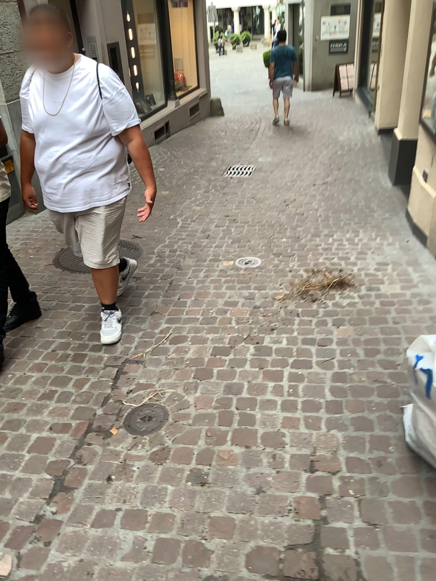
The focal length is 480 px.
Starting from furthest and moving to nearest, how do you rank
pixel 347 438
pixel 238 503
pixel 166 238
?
pixel 166 238 > pixel 347 438 > pixel 238 503

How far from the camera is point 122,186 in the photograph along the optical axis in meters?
2.56

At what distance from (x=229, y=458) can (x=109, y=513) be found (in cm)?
49

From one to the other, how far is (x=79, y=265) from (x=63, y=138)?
1602 mm

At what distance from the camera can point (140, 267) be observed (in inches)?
147

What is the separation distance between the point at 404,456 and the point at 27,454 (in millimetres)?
1542

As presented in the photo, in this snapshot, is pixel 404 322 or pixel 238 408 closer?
pixel 238 408

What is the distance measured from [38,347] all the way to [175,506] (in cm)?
142

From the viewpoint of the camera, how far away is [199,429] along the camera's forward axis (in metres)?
2.10

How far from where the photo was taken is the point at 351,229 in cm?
401

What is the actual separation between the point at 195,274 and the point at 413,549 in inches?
91.6

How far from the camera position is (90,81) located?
2.30 m

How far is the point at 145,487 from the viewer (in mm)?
1841

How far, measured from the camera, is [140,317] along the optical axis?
3.03m

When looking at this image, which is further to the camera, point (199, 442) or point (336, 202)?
point (336, 202)

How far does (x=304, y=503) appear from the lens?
5.58 ft

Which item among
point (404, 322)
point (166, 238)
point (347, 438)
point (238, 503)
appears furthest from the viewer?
point (166, 238)

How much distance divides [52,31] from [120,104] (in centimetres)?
41

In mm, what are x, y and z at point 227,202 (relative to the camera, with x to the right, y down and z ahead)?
(104, -853, 4988)

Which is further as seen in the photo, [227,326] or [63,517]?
[227,326]

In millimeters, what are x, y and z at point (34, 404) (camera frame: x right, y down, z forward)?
(-889, 583, 2338)

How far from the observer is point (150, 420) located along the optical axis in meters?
2.19

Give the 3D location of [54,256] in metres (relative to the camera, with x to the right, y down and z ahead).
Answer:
(-1.34, -0.23, 3.97)
